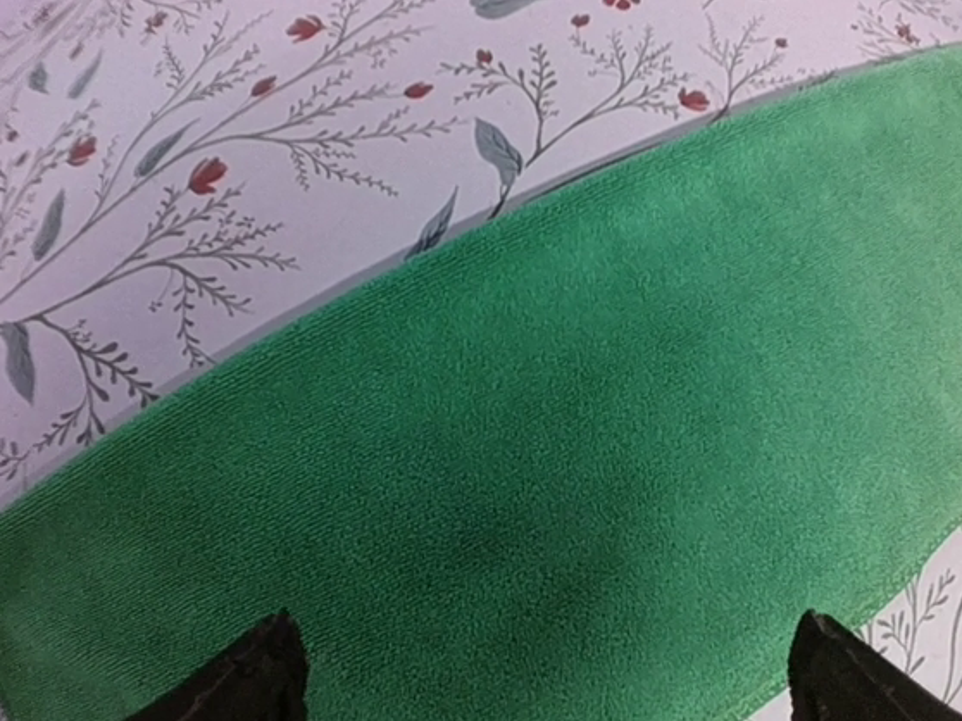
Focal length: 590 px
Only counting the approach direction, the green towel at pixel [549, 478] is forward of the fingertip plane by 2 inches.
